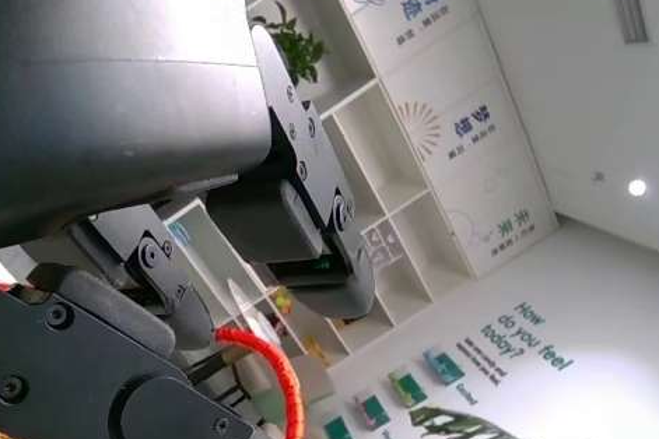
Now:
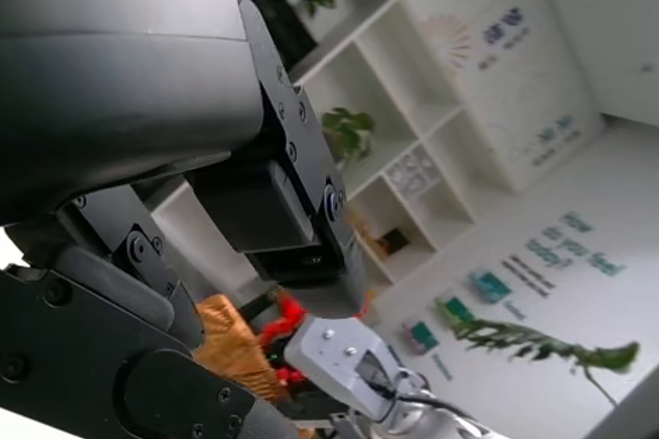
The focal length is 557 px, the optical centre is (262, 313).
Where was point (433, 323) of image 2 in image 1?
[385, 399]
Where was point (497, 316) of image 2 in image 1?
[450, 400]
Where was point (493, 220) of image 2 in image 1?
[450, 301]
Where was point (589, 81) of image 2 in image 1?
[547, 181]
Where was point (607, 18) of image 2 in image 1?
[567, 127]
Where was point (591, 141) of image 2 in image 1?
[544, 238]
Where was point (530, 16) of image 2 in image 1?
[497, 115]
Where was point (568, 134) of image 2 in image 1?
[525, 228]
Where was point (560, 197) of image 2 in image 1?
[515, 287]
